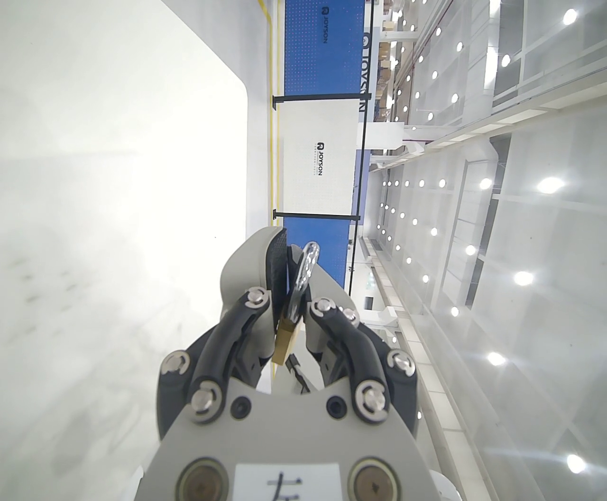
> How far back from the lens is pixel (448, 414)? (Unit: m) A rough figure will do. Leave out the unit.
7.5
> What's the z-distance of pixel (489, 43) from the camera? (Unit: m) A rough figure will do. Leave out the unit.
6.9
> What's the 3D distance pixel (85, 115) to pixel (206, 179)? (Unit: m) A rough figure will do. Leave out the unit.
0.2
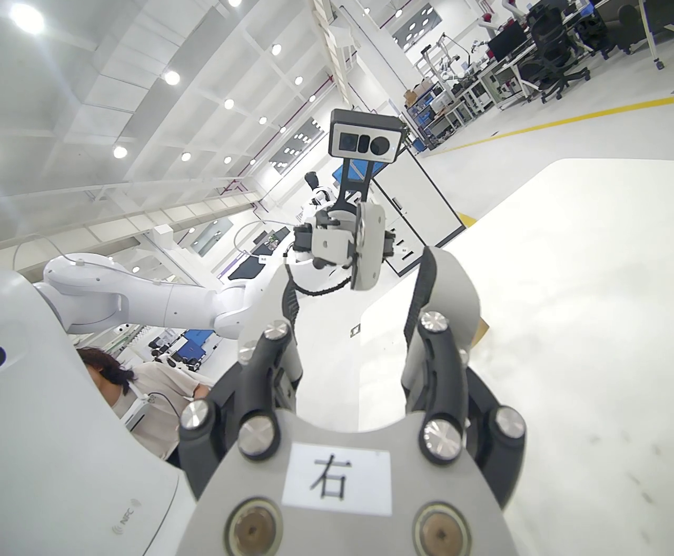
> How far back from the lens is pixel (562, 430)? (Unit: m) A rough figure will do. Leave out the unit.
0.2
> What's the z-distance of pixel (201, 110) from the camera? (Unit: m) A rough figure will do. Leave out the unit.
4.2
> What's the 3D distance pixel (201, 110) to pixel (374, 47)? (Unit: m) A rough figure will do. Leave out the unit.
3.9
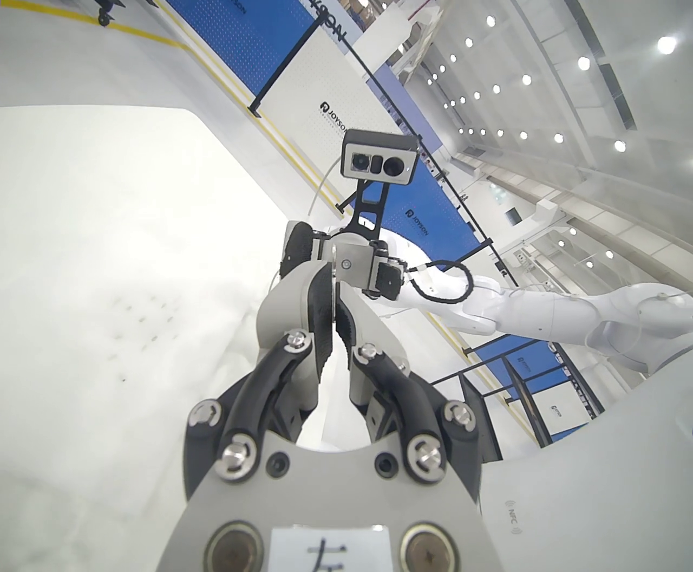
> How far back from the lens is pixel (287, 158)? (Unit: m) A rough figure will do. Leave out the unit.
2.8
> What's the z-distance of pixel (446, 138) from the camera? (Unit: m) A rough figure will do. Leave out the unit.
7.4
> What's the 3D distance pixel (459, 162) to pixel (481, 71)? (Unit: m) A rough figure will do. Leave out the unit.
2.1
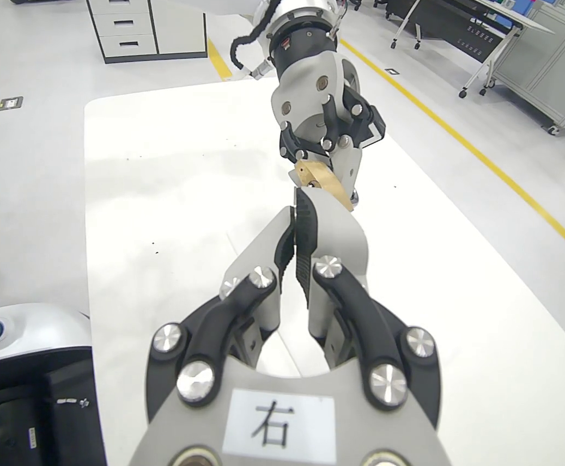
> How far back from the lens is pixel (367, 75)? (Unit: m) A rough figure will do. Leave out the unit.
2.4
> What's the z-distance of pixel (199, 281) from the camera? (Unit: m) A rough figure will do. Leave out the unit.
0.4
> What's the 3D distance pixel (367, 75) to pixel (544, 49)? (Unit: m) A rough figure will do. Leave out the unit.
1.7
